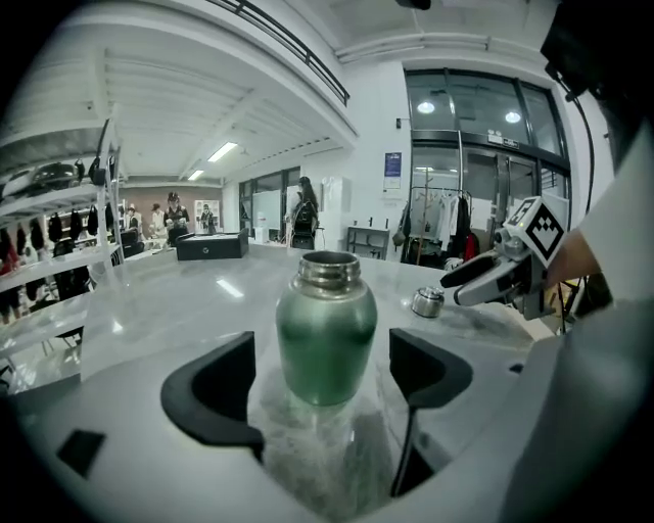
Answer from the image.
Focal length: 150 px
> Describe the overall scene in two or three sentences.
A wide-angle camera looks across a glossy table in a bright, high-ceilinged indoor space with shelving on the left and large dark-framed windows on the right. Clothes hang on a rack near the windows, and a person with long dark hair stands in the background. In the foreground, a gripper's dark jaws sit on either side of a green bottle.
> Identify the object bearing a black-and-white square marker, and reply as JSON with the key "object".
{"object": "hand-held gripper"}
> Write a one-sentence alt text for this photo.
A fisheye view of an open green metallic bottle standing on a shiny tabletop between two dark gripper jaws.
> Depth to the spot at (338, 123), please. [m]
2.15 metres.
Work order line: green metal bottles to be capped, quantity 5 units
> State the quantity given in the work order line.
5 units
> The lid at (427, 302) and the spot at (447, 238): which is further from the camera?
The spot at (447, 238).
